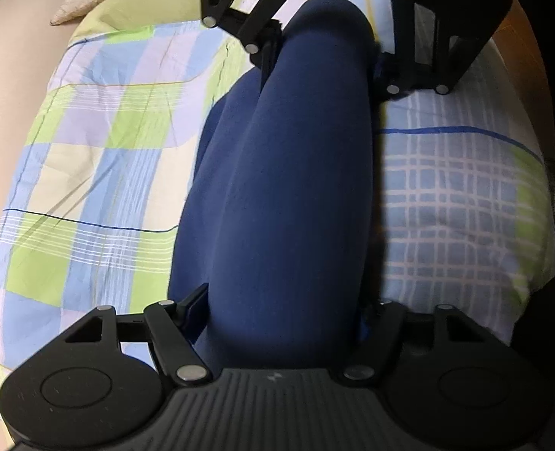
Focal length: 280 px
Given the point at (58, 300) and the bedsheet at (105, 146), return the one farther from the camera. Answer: bedsheet at (105, 146)
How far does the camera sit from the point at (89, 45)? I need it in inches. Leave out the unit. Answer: 20.9
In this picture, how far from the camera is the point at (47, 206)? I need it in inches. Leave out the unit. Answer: 17.3
